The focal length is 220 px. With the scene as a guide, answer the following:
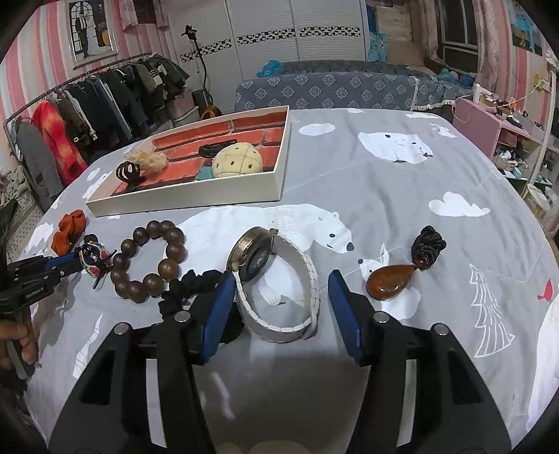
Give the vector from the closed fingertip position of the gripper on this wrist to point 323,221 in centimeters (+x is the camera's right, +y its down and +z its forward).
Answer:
(3.7, -3.7, 5.6)

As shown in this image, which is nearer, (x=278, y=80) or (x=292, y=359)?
(x=292, y=359)

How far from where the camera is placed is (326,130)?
324 millimetres

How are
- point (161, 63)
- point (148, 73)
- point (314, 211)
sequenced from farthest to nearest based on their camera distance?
point (161, 63)
point (148, 73)
point (314, 211)

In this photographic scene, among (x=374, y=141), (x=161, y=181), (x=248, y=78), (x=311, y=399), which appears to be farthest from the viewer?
(x=248, y=78)

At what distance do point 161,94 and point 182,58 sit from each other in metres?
1.523

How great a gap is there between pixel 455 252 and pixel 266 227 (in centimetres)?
17.0

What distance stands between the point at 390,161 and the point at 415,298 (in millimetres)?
178

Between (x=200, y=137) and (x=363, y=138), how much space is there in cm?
32.0

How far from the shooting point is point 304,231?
0.594ft

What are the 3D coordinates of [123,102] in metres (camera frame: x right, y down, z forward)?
(-1.339, -1.031, 1.274)

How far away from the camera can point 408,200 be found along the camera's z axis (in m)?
0.185

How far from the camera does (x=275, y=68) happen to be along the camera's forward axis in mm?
2208

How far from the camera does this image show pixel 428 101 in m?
1.092

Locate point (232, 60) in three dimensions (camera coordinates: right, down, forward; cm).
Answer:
(-72.2, -250.3, 258.4)

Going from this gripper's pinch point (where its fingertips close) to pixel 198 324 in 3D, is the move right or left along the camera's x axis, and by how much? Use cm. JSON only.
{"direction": "left", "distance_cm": 3.0}

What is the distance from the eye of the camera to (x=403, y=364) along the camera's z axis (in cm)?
4.6

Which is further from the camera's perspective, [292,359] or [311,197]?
[311,197]

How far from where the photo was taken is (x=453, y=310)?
103 millimetres

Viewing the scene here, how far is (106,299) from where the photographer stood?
0.156 meters

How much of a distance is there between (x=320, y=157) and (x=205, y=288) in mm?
205

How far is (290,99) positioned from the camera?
50.12 inches

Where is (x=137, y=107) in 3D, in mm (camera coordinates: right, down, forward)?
(-1271, -1031, 1420)

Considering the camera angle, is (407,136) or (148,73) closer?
(407,136)

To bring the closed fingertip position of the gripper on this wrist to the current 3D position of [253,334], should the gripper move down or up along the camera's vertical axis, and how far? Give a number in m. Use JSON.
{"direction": "down", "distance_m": 0.035}

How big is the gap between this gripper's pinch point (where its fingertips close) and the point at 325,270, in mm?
39

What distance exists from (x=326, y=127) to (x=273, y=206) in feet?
0.670
